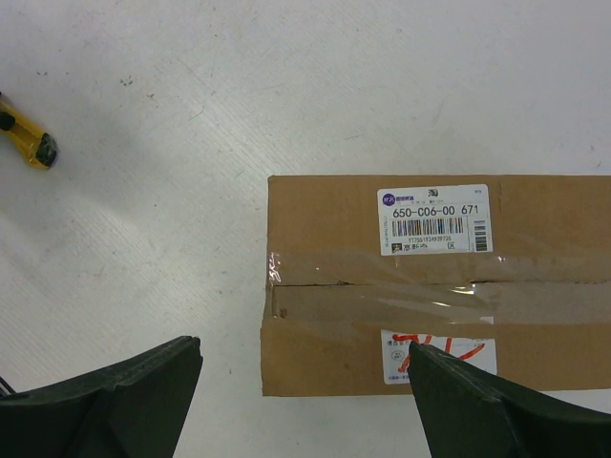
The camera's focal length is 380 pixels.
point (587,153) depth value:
13.6 inches
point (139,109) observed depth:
13.4 inches
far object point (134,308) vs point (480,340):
Point (134,308)
